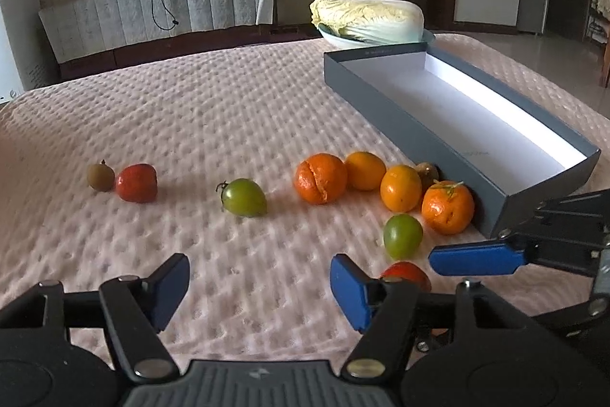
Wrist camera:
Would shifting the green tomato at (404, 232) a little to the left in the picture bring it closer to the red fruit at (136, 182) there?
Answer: yes
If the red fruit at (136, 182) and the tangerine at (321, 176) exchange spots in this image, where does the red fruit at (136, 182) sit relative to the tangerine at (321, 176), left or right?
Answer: right
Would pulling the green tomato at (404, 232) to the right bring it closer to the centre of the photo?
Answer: no
